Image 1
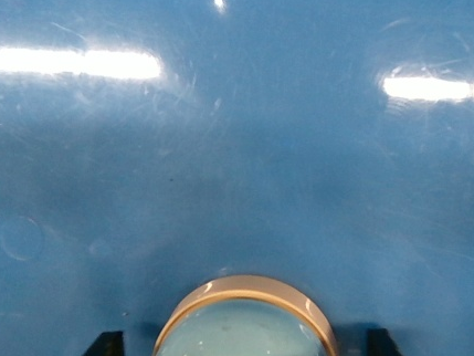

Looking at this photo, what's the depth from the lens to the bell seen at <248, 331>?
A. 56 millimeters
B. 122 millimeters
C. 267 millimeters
B.
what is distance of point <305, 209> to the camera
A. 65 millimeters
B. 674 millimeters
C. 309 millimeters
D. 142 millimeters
D.
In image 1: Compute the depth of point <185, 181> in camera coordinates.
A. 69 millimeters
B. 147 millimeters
B.
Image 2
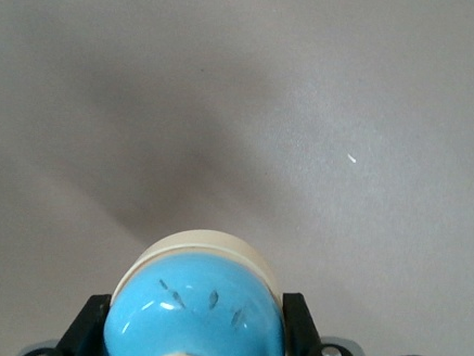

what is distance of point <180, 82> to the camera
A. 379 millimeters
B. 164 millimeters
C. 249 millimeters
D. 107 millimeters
C.
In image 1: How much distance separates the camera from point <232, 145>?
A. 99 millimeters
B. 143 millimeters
B.
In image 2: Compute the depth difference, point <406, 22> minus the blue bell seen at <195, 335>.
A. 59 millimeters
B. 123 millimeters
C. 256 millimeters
B.
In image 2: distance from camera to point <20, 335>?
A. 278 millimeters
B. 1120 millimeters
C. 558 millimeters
A.
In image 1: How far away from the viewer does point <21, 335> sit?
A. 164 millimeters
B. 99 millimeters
A.
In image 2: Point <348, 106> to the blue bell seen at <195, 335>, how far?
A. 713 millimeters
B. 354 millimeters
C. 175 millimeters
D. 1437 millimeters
C.
